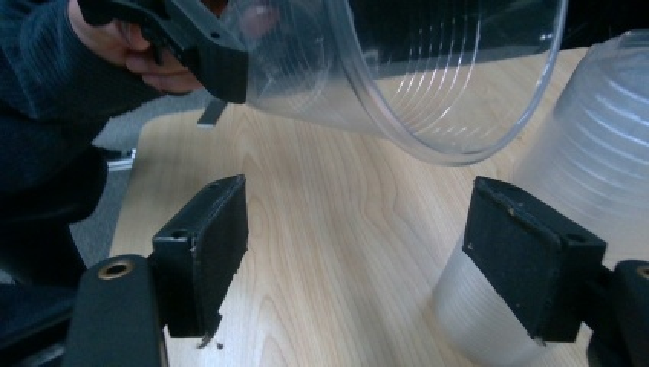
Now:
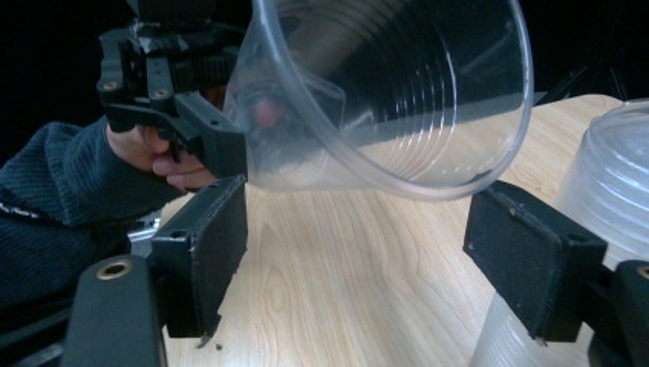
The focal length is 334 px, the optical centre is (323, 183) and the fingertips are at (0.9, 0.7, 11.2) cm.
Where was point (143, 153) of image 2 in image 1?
[115, 46]
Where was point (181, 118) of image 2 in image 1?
[172, 21]
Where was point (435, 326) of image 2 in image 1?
[405, 257]
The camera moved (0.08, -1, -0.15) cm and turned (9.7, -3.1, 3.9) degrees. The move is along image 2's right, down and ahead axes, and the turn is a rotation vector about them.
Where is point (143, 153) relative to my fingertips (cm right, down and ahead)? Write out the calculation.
Match in image 1: (115, 46)
Lens distortion: too large to triangulate
Depth by eye ≈ 19.2 cm
Right of the camera ≈ -10.5 cm
Down from the camera ≈ -1.7 cm
Offset = (right, down, depth) − fingertips = (-10.5, -1.7, 19.2) − (0.9, 0.7, 11.2) = (-11.4, -2.4, 8.0) cm
Between the fingers? no
